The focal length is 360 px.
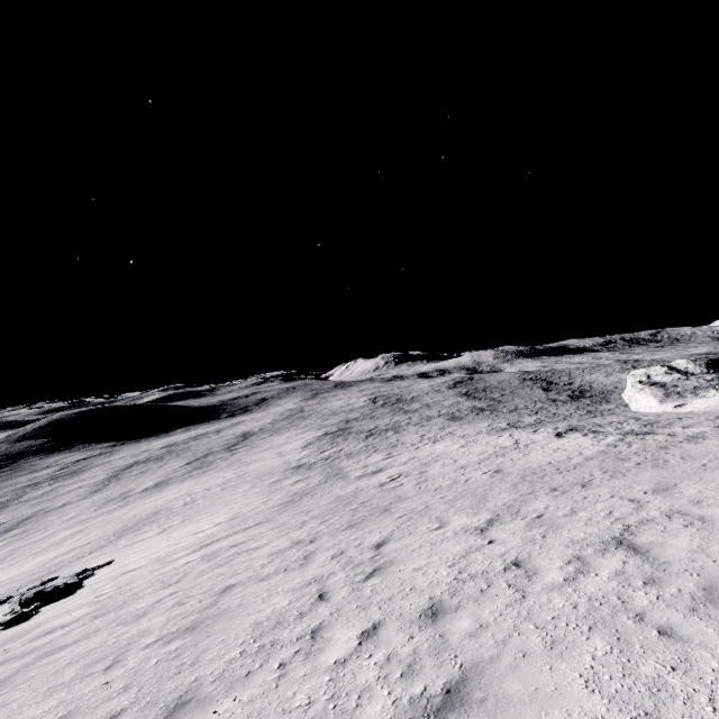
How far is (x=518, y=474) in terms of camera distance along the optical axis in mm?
15086

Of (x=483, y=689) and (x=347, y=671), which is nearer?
(x=483, y=689)

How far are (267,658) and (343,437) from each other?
43894 mm

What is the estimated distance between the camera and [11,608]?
1403 cm

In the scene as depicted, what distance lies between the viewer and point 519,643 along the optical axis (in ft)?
16.3

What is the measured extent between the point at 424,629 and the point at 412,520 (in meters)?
5.90

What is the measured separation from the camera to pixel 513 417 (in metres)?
45.1

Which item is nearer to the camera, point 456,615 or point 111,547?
point 456,615

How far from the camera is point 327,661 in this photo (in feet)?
18.2

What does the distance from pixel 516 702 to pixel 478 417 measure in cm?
4726

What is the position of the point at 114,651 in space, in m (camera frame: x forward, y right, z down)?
(7.50, -5.12, 6.08)

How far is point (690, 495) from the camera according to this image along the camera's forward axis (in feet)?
29.5

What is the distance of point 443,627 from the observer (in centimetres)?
572

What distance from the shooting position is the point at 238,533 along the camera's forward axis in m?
15.5

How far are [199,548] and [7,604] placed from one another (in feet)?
33.2

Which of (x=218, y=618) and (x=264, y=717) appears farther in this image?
(x=218, y=618)

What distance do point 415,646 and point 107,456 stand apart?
85.6 meters

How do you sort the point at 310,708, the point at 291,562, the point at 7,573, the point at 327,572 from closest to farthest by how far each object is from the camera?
1. the point at 310,708
2. the point at 327,572
3. the point at 291,562
4. the point at 7,573

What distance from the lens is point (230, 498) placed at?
28.0 metres

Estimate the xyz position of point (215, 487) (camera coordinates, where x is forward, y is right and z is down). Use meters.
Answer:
(35.59, -14.29, 12.62)

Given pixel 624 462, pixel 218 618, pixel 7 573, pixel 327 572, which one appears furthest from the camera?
pixel 7 573

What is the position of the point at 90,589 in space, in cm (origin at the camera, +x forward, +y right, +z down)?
(1327, -993, 848)

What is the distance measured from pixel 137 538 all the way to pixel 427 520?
68.5 ft
